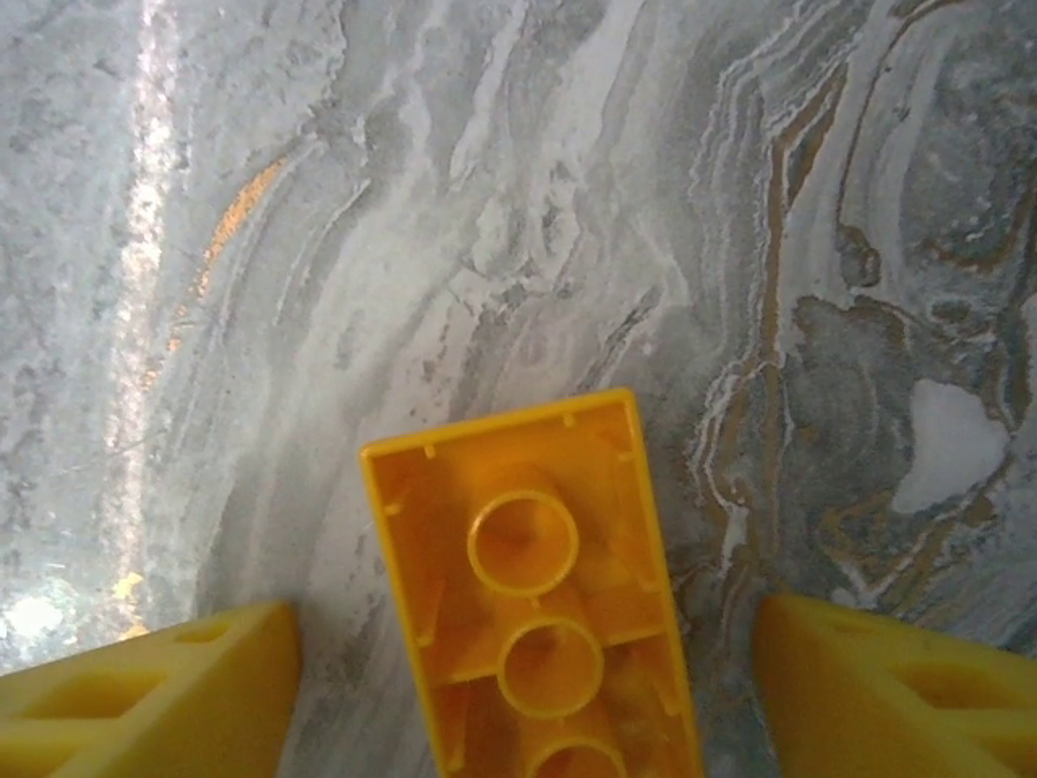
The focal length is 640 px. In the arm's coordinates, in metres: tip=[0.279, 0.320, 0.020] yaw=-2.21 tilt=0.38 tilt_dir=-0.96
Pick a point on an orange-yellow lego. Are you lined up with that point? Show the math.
Orange-yellow lego: pixel (516, 517)
Spot straight below the gripper: (527, 629)
Offset right in the image ~ -0.002 m
Offset up in the image ~ 0.020 m
Image right, in the arm's axes = (cos(yaw), sin(yaw)) = (cos(-2.21), sin(-2.21)) = (-0.597, -0.803)
Image up, in the arm's axes = (-sin(yaw), cos(yaw)) = (0.803, -0.597)
Move = offset right * image right + offset up * image up = -0.002 * (-0.597, -0.803) + 0.020 * (0.803, -0.597) = (0.017, -0.010) m
Target = tip + move = (0.279, 0.320) + (0.017, -0.010) = (0.296, 0.310) m
Length of the move = sqrt(0.017**2 + (-0.010)**2) = 0.01972 m
Lined up (within 0.02 m)? 0.01972 < 0.02, so yes
